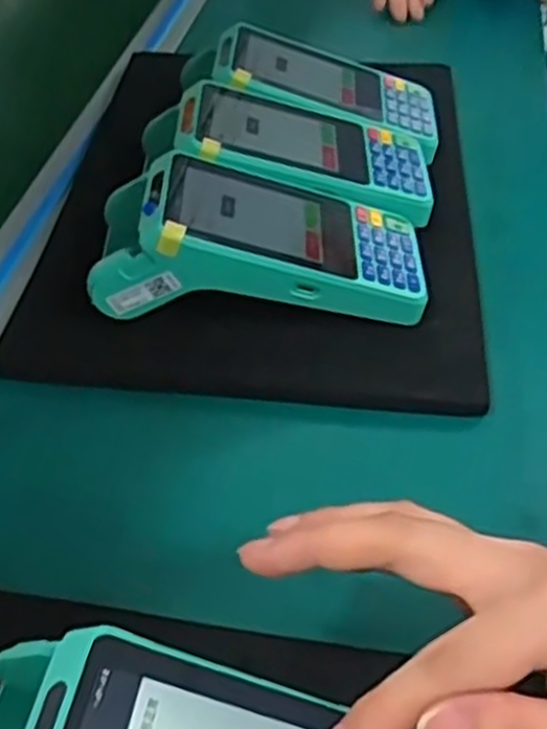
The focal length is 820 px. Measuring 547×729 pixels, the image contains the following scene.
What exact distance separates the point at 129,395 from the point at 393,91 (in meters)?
0.285

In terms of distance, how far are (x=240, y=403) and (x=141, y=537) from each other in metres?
0.091

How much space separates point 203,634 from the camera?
31.5 centimetres

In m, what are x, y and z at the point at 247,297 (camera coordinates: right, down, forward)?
(-0.013, -0.034, 0.413)

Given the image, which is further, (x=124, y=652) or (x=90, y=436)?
(x=90, y=436)

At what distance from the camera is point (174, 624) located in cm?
31.7

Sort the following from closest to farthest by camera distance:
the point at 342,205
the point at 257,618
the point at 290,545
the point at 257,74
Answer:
the point at 290,545 → the point at 257,618 → the point at 342,205 → the point at 257,74

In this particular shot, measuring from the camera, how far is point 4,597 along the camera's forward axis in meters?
0.322

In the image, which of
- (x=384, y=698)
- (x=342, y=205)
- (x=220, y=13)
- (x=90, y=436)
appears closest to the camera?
(x=384, y=698)

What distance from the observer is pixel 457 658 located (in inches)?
9.34

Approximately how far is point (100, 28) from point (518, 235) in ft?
1.842

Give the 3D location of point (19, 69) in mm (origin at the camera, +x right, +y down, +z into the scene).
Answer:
(-295, -342, 937)

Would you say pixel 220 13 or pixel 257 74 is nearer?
pixel 257 74

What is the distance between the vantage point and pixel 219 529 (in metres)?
0.346

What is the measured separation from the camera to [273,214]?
427mm

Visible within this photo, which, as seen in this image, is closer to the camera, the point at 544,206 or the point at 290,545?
the point at 290,545

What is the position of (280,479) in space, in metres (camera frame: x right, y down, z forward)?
(0.003, 0.051, 0.367)

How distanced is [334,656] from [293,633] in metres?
0.017

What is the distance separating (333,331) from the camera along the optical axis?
420 millimetres

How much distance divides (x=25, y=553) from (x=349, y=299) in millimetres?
195

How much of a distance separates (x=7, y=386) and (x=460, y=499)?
0.731 ft

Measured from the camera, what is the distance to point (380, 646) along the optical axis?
311 mm

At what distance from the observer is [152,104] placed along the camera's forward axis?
0.525m
